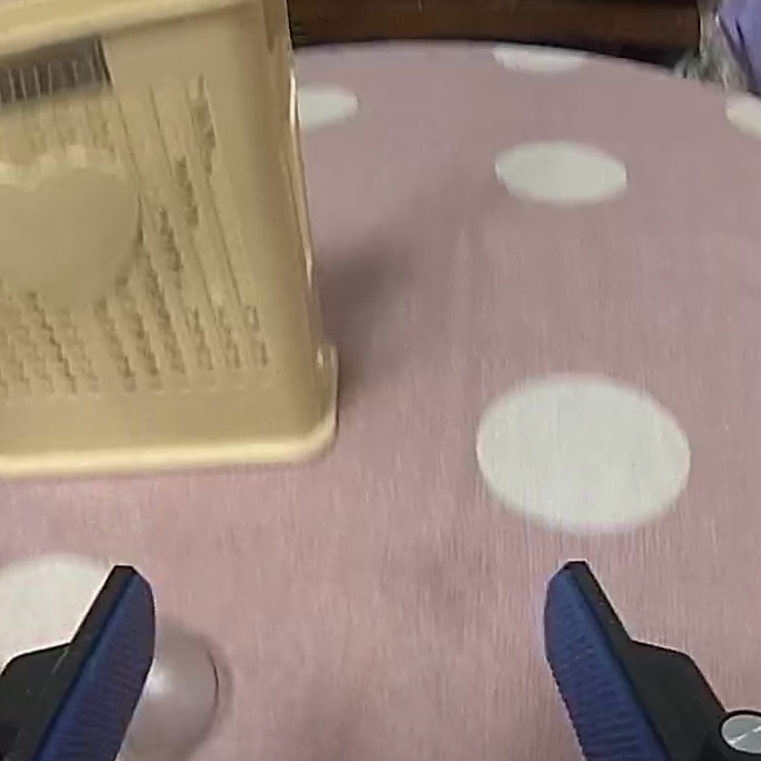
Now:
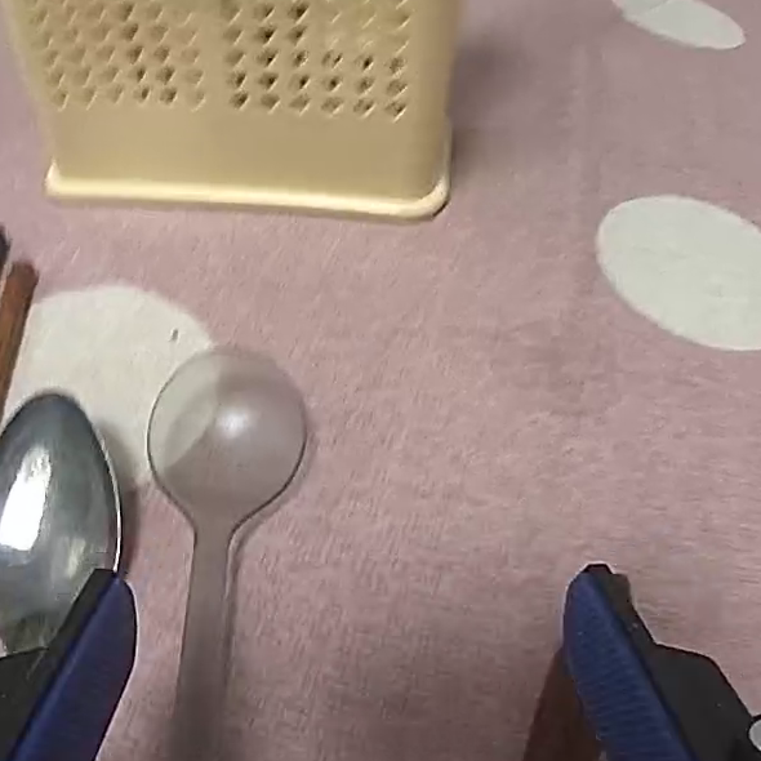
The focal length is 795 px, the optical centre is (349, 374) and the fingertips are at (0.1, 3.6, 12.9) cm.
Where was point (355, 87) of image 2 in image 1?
[224, 356]
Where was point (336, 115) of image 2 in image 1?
[215, 384]
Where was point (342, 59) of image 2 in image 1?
[207, 334]
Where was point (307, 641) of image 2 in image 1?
out of view
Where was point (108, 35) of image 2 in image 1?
[8, 339]
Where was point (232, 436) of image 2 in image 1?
[159, 690]
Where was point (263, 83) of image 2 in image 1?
[146, 363]
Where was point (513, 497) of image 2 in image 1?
[406, 712]
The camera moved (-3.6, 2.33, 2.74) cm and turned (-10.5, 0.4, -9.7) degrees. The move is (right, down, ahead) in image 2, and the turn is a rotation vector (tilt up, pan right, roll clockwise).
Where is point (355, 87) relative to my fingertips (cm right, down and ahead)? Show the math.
Same point in image 1: (224, 356)
Lens distortion: small
With the camera's turn undone = (224, 356) rotated by (10.5, -0.4, 9.7) degrees = (233, 186)
Parallax in x = 233 − 355 = -122 px
Pixels from centre = 233 − 349 = -116 px
Depth = (focal length × move right − pixels from centre × move ahead) / parallax = (795 × (-3.6) − (-116) × 2.74) / (-122) = (-2862 − (-317.84)) / (-122) = -2544.16 / (-122) = 20.9 cm
Right of the camera ≈ 0.2 cm
Down from the camera ≈ -7.9 cm
From the fingertips = (right, down, depth) − fingertips = (0.2, -7.9, 20.9) − (0.1, 3.6, 12.9) = (0.1, -11.5, 8.0) cm
Is that point where the fingertips would close? no
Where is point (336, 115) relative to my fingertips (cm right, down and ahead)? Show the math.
Same point in image 1: (215, 384)
Lens distortion: small
With the camera's turn undone = (215, 384) rotated by (10.5, -0.4, 9.7) degrees = (220, 214)
Parallax in x = 220 − 336 = -116 px
Pixels from centre = 220 − 349 = -129 px
Depth = (focal length × move right − pixels from centre × move ahead) / parallax = (795 × (-3.6) − (-129) × 2.74) / (-116) = (-2862 − (-353.46)) / (-116) = -2508.54 / (-116) = 21.6 cm
Right of the camera ≈ -0.4 cm
Down from the camera ≈ -7.3 cm
From the fingertips = (right, down, depth) − fingertips = (-0.4, -7.3, 21.6) − (0.1, 3.6, 12.9) = (-0.5, -10.9, 8.7) cm
Is that point where the fingertips would close? no
